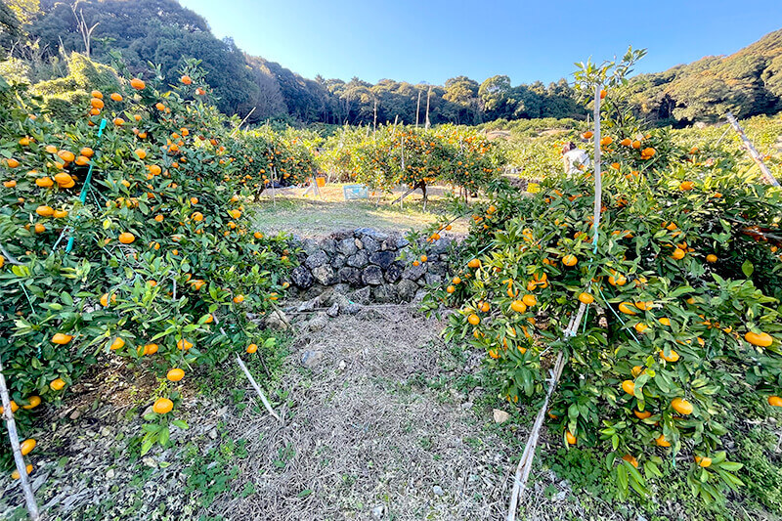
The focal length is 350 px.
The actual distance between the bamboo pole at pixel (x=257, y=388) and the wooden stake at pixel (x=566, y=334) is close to five feet.
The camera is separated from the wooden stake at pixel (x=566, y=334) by five feet.
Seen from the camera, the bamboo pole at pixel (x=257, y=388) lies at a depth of six feet.
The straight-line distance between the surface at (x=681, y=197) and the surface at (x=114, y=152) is nine feet.
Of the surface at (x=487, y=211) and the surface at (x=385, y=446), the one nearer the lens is the surface at (x=385, y=446).
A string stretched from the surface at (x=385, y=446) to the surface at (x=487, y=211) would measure five feet.
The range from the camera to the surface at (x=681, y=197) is five feet.
